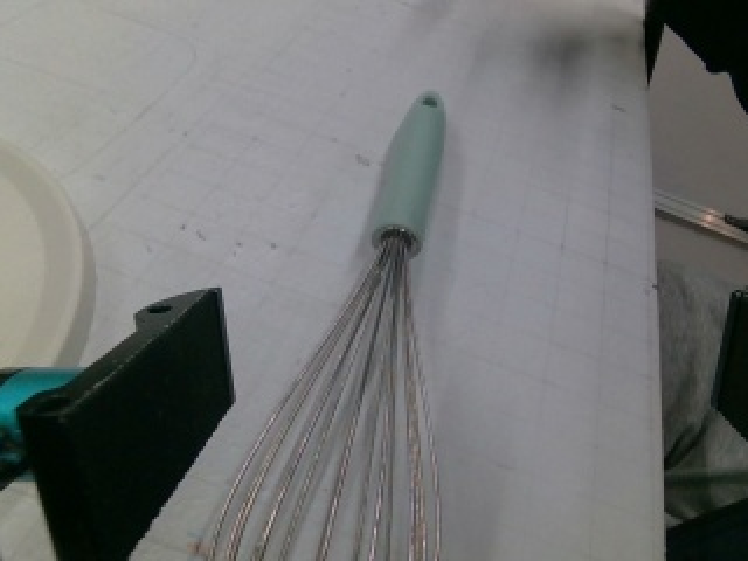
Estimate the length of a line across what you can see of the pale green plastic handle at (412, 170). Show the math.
Physical size: about 2.6 cm
Edge pixels: (384, 164), (436, 176)
Size in the image = sqrt((436 - 384)^2 + (176 - 164)^2) = 53 px
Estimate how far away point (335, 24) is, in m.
0.349
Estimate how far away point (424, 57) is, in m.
0.346
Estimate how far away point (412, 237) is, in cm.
20.6
